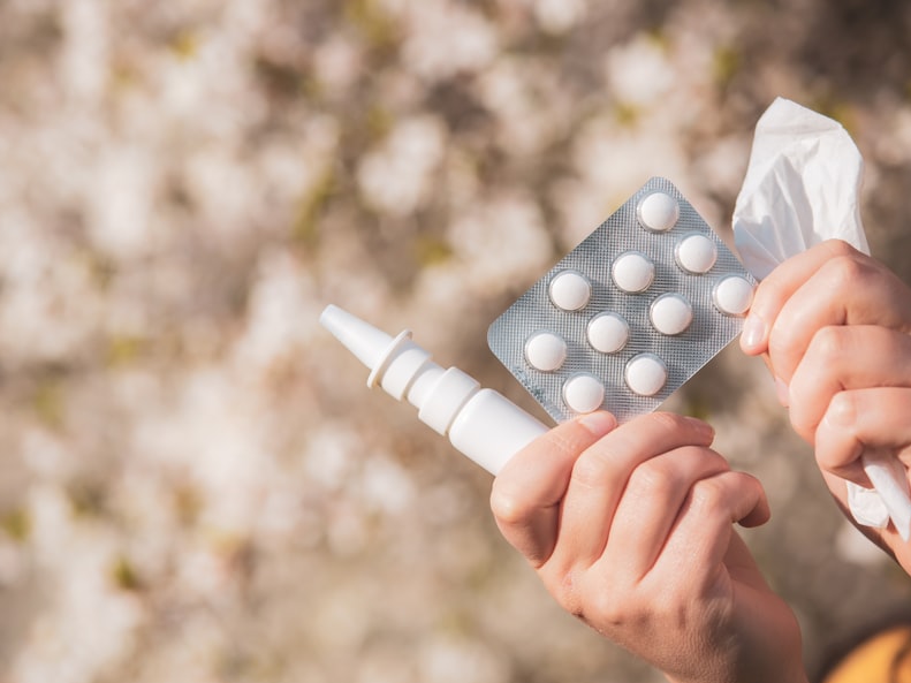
Estimate how far the crumpled tissue at column 804, row 219 lies from the white spray nozzle at column 438, row 392 in the physical scene.
A. 0.137 metres
B. 0.267 metres
C. 0.071 metres
A

How far away does the blister pack at column 625, row 310 sit from the point where this was shot?
A. 0.378 metres
B. 0.185 metres
A

Depth reading at the white spray nozzle at column 438, row 392?
A. 0.186 metres
B. 0.360 metres
B

Are the camera and the crumpled tissue at column 804, row 219 separated by more than 0.7 metres?
A. No
B. Yes
A

Give me the range from the camera to the surface at column 648, row 529.
A. 0.497 metres
B. 0.338 metres
C. 0.733 metres
B

Distance from the blister pack at column 625, row 310 to the surface at column 669, row 503?
A. 0.073 metres
B. 0.037 metres
A

